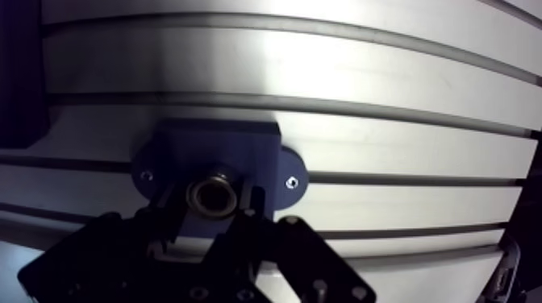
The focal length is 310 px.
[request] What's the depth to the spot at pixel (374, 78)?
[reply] 18.6 centimeters
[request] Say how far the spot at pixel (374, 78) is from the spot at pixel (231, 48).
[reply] 9.2 centimeters
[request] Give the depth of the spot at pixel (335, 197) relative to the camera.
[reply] 22.0 centimeters
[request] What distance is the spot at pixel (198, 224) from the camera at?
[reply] 19.7 centimeters
